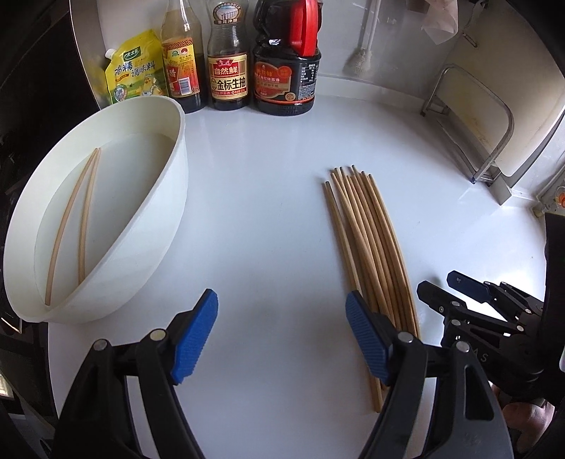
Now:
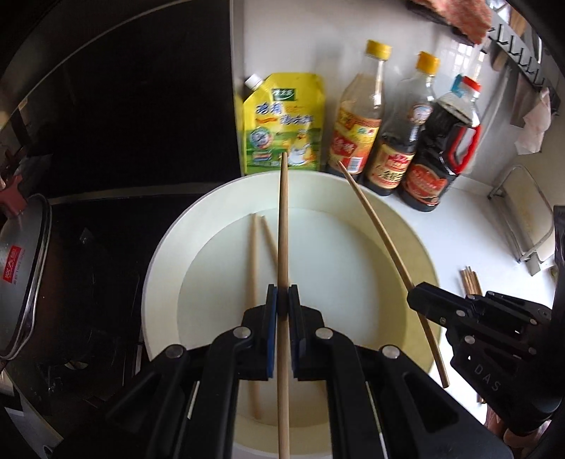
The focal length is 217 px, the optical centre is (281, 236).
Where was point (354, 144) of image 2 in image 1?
[174, 68]
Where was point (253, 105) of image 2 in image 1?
[111, 70]
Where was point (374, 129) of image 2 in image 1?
[187, 47]
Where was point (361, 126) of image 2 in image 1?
[173, 49]
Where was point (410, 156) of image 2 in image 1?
[237, 57]
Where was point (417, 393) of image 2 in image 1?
on the gripper
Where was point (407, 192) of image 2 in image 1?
[259, 99]
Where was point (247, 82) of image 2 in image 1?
[106, 55]
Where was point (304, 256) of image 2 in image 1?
[111, 169]
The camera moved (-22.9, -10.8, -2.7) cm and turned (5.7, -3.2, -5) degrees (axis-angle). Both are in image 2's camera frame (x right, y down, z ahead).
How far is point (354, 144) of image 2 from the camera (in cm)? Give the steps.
Same point in image 1: (174, 68)
Lens distortion: too large to triangulate
Estimated depth ≈ 28.0 cm
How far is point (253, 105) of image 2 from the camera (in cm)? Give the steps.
Same point in image 1: (111, 70)
Lens distortion: too large to triangulate
Estimated depth ≈ 28.3 cm
